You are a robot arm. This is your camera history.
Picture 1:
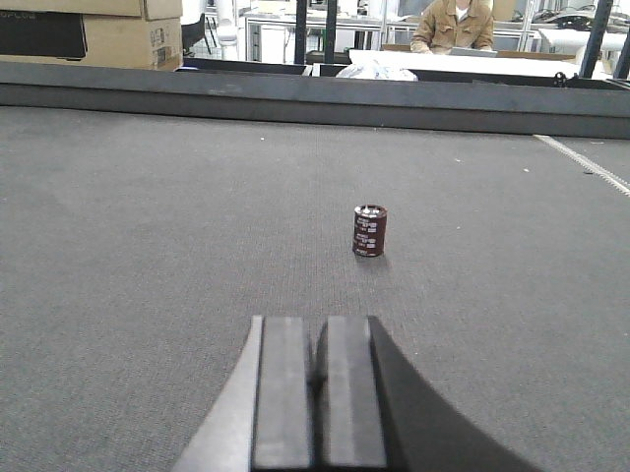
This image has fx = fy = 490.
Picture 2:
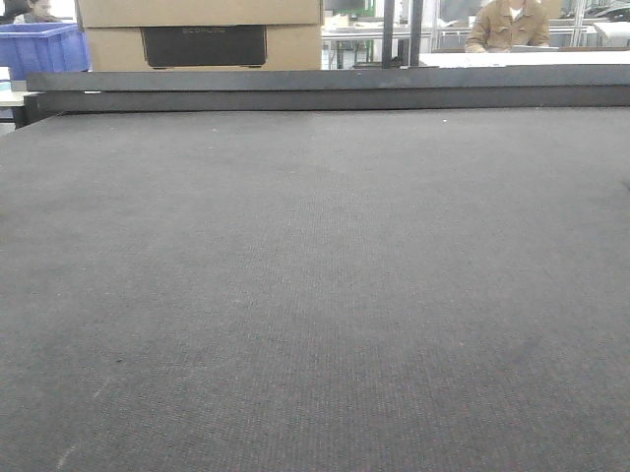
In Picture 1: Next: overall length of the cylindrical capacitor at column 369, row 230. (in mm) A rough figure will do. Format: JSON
{"estimate_mm": 49}

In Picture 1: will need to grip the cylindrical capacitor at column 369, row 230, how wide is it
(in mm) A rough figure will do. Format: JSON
{"estimate_mm": 29}

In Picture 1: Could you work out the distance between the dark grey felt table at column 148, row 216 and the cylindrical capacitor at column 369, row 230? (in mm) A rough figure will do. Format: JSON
{"estimate_mm": 229}

